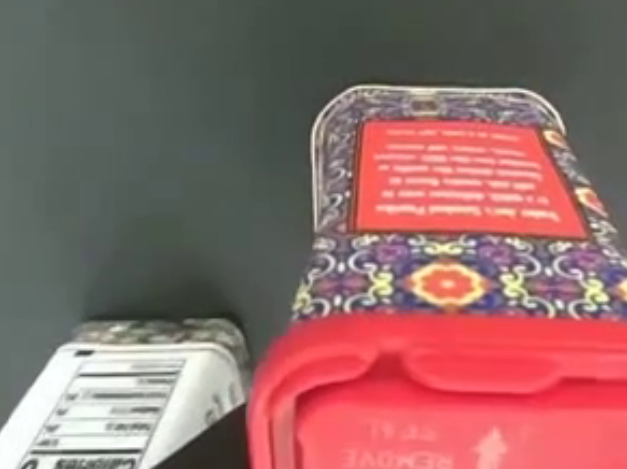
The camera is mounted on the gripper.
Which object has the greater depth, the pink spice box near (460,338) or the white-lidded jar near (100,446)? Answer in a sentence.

Comparing how far the pink spice box near (460,338) and the white-lidded jar near (100,446) are from the camera, the farther is the white-lidded jar.

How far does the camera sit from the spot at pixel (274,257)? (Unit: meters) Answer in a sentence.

The spot at pixel (274,257) has a depth from the camera of 0.152 meters.

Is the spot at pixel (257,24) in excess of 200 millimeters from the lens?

nope

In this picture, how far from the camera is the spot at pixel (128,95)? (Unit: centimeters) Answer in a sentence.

The spot at pixel (128,95) lies at roughly 13.9 centimeters from the camera.

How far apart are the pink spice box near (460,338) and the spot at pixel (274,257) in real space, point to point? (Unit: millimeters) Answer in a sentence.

In the real scene, the pink spice box near (460,338) and the spot at pixel (274,257) are separated by 93 millimeters, point to point.

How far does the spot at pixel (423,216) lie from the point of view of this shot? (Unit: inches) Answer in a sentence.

The depth of the spot at pixel (423,216) is 3.2 inches.

